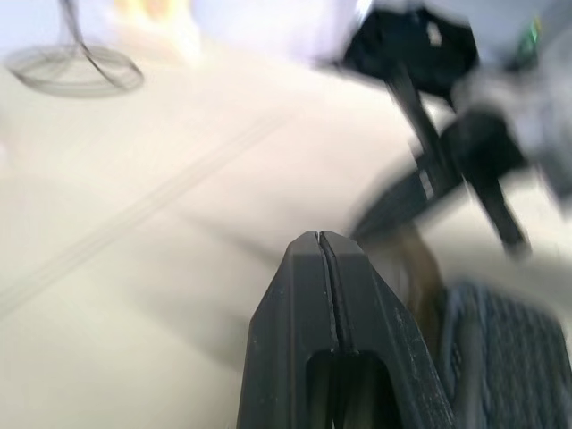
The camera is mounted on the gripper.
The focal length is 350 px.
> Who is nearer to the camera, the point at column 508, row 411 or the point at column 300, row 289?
The point at column 300, row 289.
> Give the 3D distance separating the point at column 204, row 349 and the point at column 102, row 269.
Roughly 0.096m.
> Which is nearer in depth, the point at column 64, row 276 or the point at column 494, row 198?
The point at column 494, row 198.
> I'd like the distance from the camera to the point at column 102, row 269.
Roughly 0.240m.
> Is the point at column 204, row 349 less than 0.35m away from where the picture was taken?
Yes.
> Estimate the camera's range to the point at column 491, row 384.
Roughly 0.207m.
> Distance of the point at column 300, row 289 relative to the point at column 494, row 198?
Roughly 0.156m.
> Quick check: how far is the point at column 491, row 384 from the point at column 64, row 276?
Roughly 0.276m.
